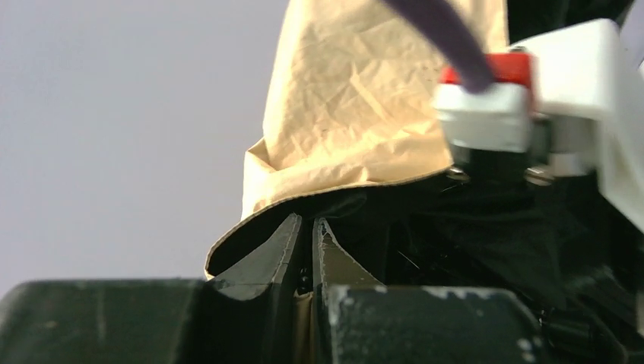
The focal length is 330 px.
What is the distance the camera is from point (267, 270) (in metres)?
0.08

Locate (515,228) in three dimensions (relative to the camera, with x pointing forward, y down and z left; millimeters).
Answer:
(277, 39, -164)

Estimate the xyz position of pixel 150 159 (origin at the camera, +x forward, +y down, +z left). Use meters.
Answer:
(0.334, -0.023, 0.175)

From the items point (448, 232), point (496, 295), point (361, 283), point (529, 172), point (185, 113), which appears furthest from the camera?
point (185, 113)

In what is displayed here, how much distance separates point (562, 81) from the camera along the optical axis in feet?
0.31

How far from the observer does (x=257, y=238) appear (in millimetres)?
151

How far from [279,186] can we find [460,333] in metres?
0.12

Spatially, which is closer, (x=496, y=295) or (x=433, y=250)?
(x=496, y=295)

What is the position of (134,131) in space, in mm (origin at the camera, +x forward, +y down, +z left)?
(327, -50, 188)

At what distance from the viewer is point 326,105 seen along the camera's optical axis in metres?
0.18

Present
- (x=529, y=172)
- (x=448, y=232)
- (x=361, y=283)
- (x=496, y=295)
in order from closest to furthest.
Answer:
(x=496, y=295) → (x=361, y=283) → (x=529, y=172) → (x=448, y=232)

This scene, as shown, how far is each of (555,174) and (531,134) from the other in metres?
0.02

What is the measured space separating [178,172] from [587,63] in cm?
33.6

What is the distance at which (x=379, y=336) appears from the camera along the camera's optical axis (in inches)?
1.18

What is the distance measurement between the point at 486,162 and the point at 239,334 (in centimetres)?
8.5

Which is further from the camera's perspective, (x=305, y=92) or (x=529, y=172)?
(x=305, y=92)

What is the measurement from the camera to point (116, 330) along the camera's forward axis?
1.19 inches

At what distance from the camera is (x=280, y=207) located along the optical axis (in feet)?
0.48

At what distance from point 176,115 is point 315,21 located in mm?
206

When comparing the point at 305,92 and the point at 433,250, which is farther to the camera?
the point at 433,250

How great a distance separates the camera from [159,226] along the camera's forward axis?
349mm

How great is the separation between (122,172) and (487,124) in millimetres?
346

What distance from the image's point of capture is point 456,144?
100mm
